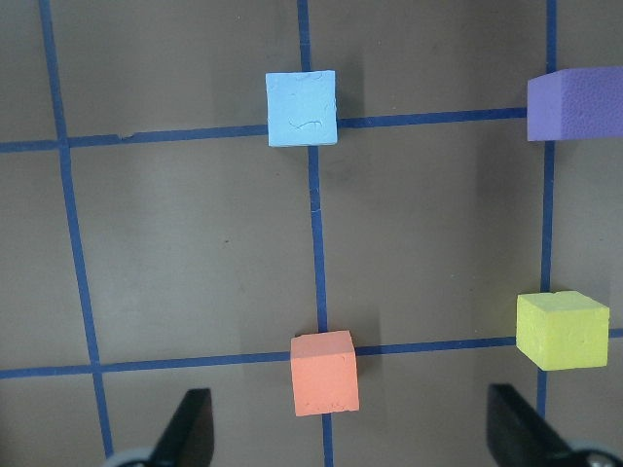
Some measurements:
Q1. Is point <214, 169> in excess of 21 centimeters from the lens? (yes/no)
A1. Yes

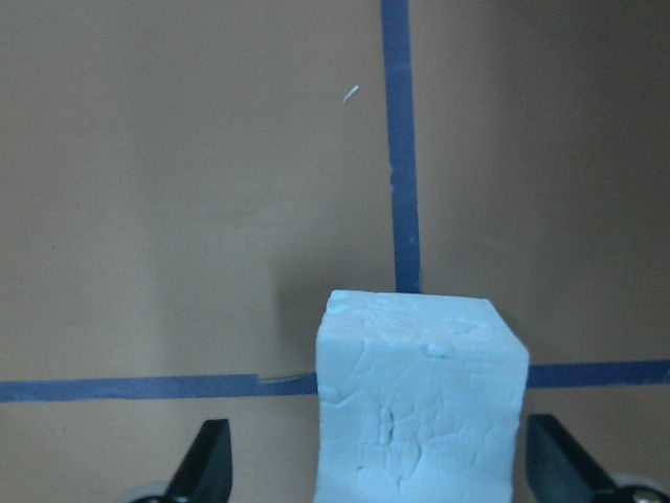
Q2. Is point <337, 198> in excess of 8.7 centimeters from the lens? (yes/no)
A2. Yes

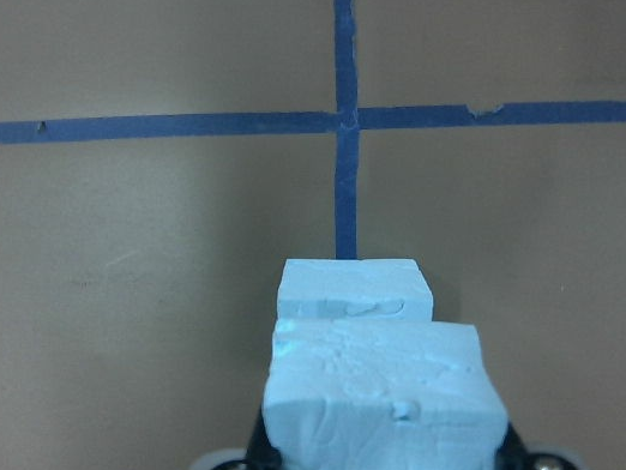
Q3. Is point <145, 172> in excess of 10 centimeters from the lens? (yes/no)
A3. Yes

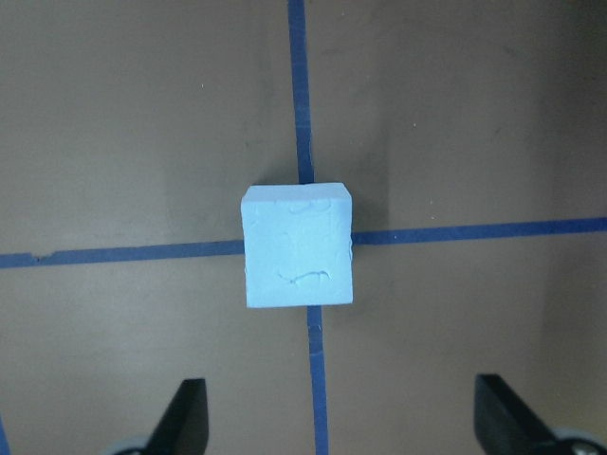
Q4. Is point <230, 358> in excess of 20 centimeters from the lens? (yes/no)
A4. Yes

